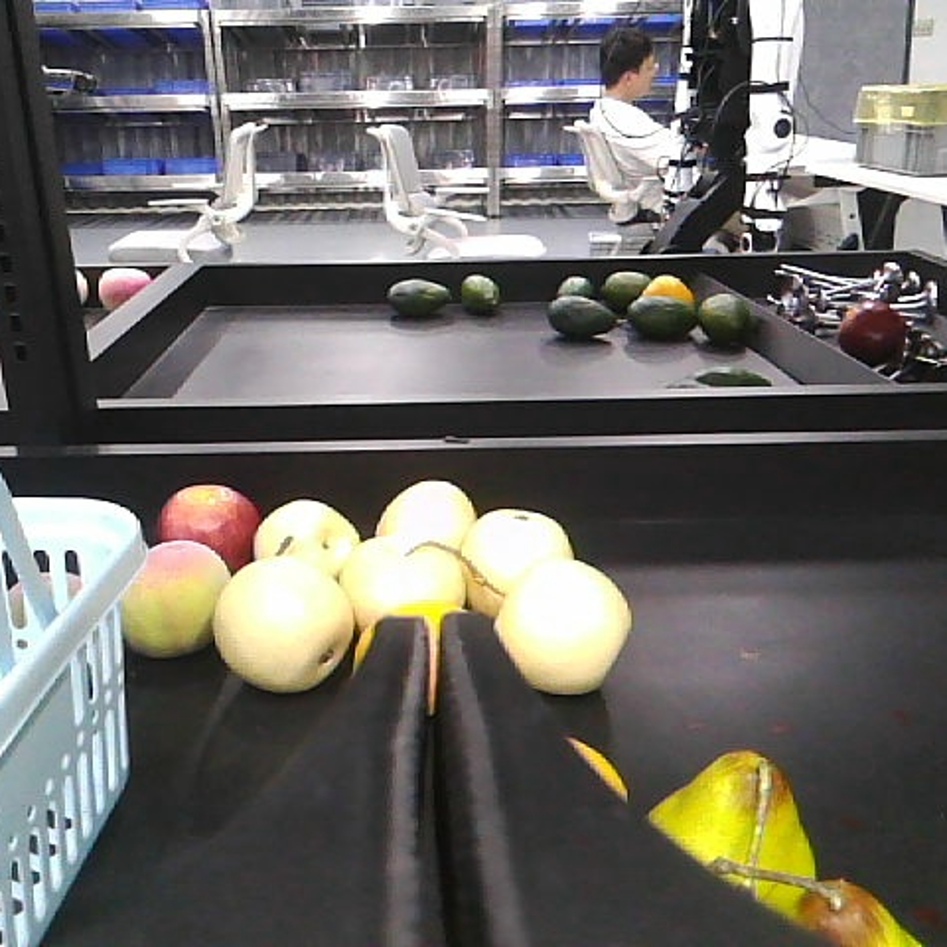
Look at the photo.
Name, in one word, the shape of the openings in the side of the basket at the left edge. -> Slots
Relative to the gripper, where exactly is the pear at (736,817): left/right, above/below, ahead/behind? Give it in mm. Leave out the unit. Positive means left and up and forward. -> -129, -214, 215
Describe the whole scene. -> A dark gripper reaches over a black surface holding pale yellow round fruit, a red fruit and greenish-yellow pears, with a light blue basket on the left. Behind it is another black tray with dark green fruit and one orange fruit. Further back are white chairs, a seated person and metal shelves with blue bins.
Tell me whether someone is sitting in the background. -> Yes, a person in a white top is sitting in the background.
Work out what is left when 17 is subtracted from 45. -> Subtracting 17 from 45 leaves 28.
